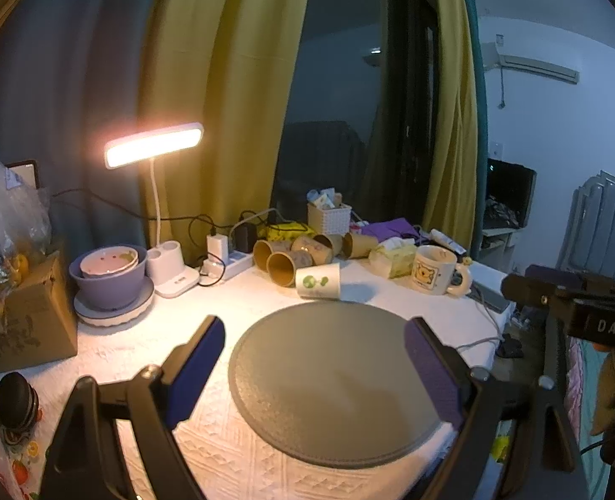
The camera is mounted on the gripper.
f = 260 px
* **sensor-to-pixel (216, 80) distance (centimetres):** 43.9
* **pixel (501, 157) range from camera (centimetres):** 154.4
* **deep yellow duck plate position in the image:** not found
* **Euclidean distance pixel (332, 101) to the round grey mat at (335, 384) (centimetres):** 110.6
